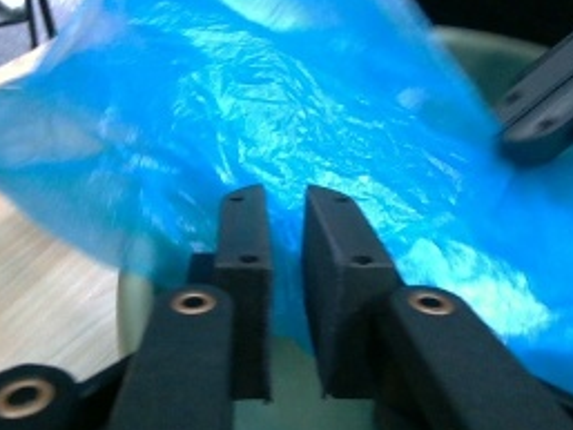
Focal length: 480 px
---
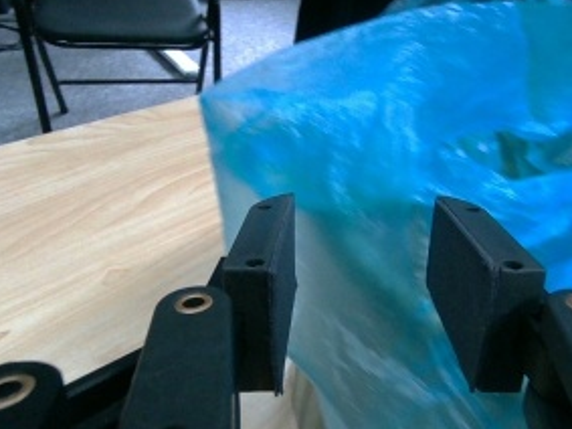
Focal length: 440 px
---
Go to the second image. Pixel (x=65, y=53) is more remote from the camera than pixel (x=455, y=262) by 159 centimetres.
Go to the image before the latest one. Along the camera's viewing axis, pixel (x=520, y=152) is 15 centimetres out.
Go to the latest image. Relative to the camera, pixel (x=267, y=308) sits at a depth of 7 centimetres.
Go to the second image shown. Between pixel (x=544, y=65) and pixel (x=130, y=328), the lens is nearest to pixel (x=544, y=65).
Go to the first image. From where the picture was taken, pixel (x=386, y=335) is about 7 centimetres away.
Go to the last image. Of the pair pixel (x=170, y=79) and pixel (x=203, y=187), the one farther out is pixel (x=170, y=79).
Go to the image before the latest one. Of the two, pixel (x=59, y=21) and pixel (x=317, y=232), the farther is pixel (x=59, y=21).
